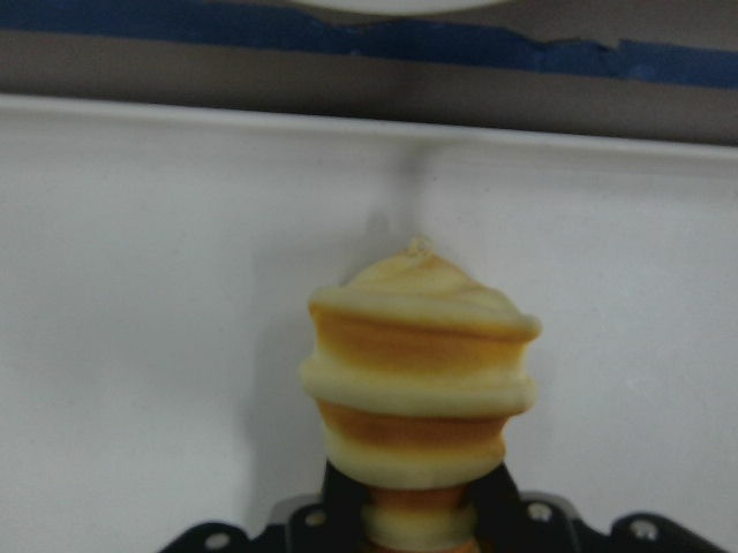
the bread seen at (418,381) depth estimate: 12.6 centimeters.
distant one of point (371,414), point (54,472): Point (54,472).
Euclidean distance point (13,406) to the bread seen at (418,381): 11.7 centimeters.
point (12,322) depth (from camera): 14.6 centimeters.
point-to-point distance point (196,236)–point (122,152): 2.8 centimeters.
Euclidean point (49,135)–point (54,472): 10.0 centimeters.
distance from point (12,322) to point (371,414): 10.2 centimeters.
